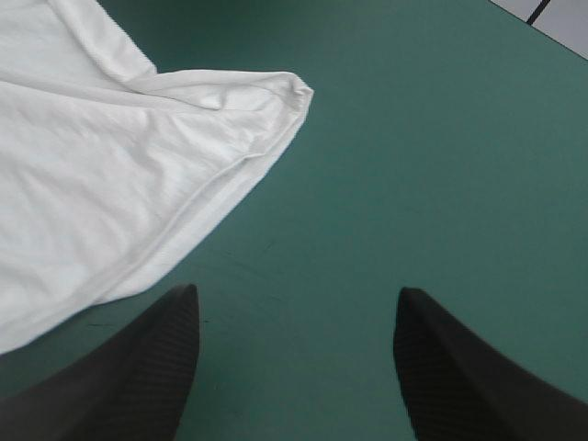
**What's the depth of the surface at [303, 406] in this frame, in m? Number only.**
0.35

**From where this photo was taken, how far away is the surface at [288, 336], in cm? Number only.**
37

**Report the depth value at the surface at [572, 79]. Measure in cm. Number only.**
52

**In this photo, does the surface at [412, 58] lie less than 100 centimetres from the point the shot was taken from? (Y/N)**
Y

